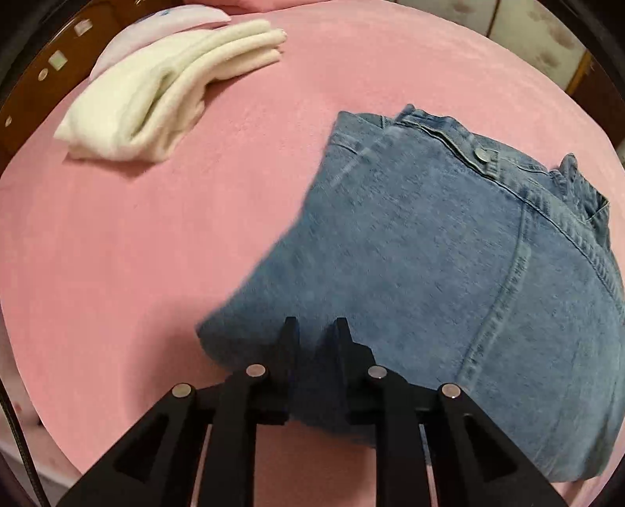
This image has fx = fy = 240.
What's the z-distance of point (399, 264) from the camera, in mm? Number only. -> 159
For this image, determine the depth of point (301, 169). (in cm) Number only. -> 20
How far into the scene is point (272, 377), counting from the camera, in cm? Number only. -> 8
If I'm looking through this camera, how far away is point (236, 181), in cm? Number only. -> 20
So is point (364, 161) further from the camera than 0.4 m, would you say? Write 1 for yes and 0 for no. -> 0
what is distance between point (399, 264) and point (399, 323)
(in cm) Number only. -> 4
